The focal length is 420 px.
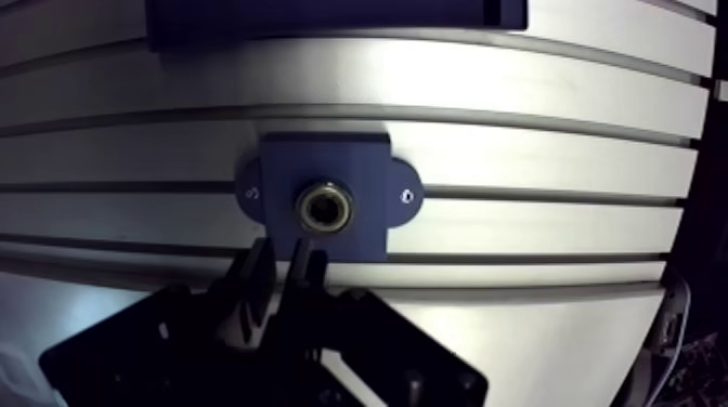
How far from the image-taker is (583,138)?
246mm

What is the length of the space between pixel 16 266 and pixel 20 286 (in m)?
0.019

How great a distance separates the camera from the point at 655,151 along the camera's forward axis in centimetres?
24.7

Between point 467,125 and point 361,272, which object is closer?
point 467,125

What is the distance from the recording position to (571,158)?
25.2 centimetres

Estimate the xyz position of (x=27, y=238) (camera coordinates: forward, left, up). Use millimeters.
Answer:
(287, 301, -22)

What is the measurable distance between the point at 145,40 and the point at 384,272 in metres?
0.228

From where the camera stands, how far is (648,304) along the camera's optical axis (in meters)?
0.287

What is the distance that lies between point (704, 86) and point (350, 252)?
0.301 m

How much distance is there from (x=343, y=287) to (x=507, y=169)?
140 mm

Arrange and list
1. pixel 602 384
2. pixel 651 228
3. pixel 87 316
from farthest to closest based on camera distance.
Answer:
pixel 602 384 → pixel 87 316 → pixel 651 228

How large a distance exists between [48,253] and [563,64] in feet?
1.418

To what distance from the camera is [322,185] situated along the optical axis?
0.757ft

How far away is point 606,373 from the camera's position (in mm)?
321

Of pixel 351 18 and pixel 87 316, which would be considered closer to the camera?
pixel 351 18

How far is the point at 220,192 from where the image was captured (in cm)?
26.8

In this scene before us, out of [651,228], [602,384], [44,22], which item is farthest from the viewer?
[602,384]

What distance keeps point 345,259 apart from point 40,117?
10.11 inches

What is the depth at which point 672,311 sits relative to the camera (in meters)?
0.293

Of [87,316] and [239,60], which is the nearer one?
[239,60]

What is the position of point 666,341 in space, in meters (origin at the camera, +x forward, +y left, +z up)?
(0.296, -0.287, -0.119)

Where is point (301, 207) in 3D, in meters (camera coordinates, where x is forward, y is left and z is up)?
(0.235, 0.033, 0.004)

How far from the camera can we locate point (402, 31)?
8.89 inches
